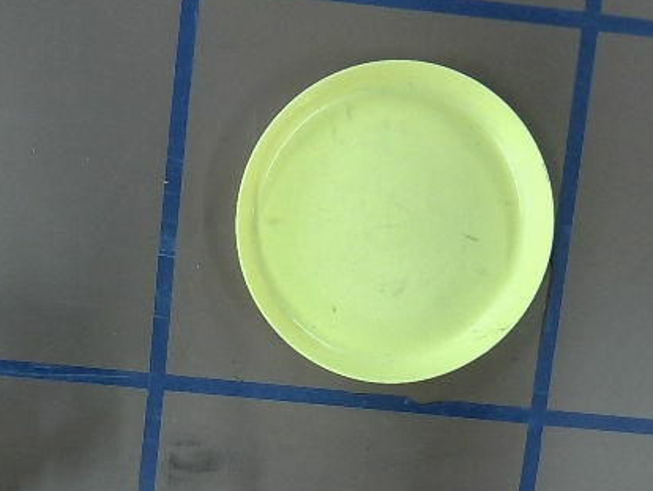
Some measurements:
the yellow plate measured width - 18.5 cm
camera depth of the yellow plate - 43.6 cm
